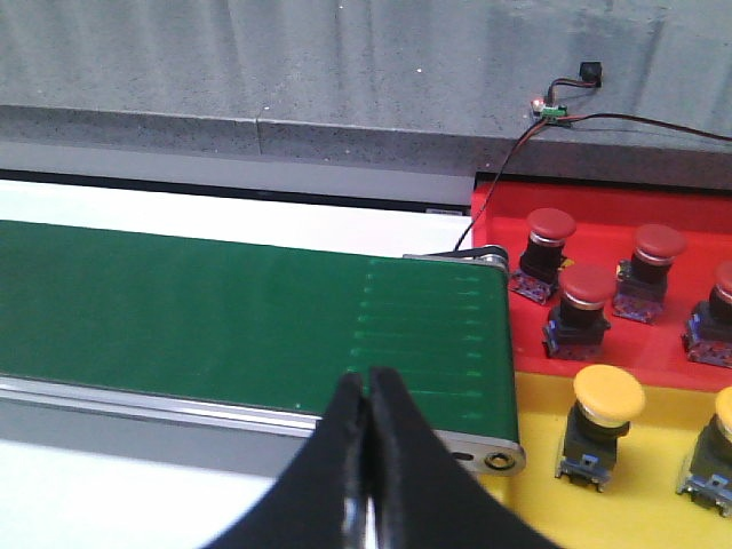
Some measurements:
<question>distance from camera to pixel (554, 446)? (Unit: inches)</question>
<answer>14.7 inches</answer>
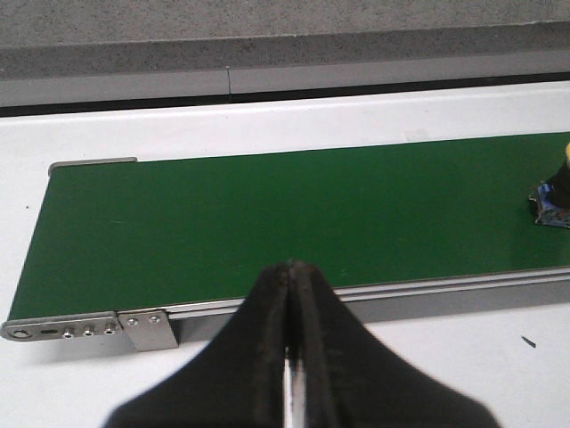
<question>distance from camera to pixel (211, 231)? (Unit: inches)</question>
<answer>14.1 inches</answer>
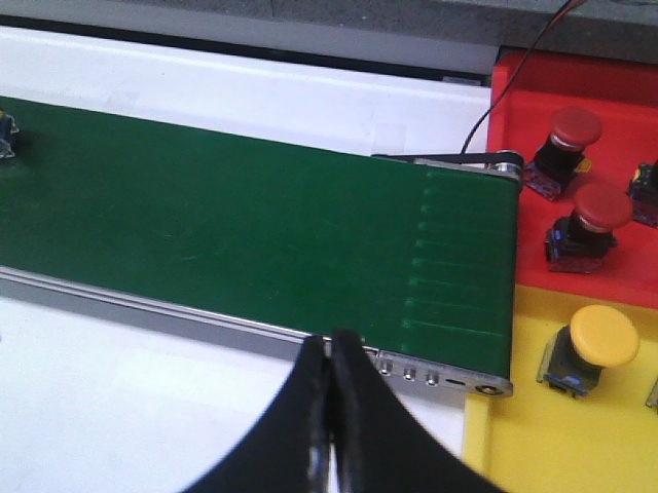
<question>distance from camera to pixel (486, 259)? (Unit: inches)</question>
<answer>13.2 inches</answer>
